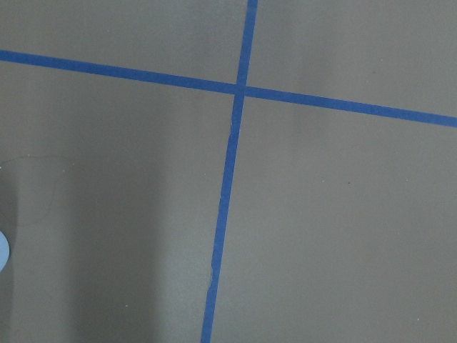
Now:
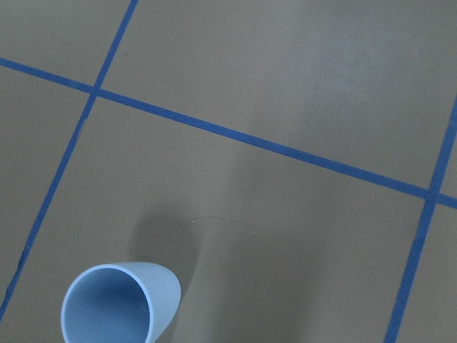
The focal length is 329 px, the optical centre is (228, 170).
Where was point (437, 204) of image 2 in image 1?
[245, 97]
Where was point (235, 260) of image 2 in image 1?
[60, 196]
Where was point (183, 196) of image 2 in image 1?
out of view
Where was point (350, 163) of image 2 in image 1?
[157, 70]
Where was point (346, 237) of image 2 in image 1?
[167, 148]
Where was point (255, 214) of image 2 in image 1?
[69, 144]
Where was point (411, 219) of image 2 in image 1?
[224, 116]
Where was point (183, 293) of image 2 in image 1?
[13, 245]
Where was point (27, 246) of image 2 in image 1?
out of view
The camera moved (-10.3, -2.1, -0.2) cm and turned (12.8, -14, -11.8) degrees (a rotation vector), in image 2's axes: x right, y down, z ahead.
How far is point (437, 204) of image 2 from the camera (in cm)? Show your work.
Match in image 1: (245, 97)
Lens distortion: small
Corrected for the turn = (245, 97) rotated by (-12.8, 14, 11.8) degrees = (334, 183)
Disparity in x = 334 - 437 = -103 px
Pixels from centre = 334 - 228 = 106 px
Depth = (focal length × move right - pixels from centre × move ahead) / disparity = (329 × (-10.3) - 106 × (-0.2)) / (-103) = (-3388.7 - (-21.2)) / (-103) = -3367.5 / (-103) = 32.7 cm
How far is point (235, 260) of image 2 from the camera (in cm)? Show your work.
Match in image 1: (60, 196)
Lens distortion: small
Corrected for the turn = (60, 196) rotated by (-12.8, 14, 11.8) degrees = (139, 241)
Disparity in x = 139 - 235 = -96 px
Pixels from centre = 139 - 228 = -89 px
Depth = (focal length × move right - pixels from centre × move ahead) / disparity = (329 × (-10.3) - (-89) × (-0.2)) / (-96) = (-3388.7 - 17.8) / (-96) = -3406.5 / (-96) = 35.5 cm
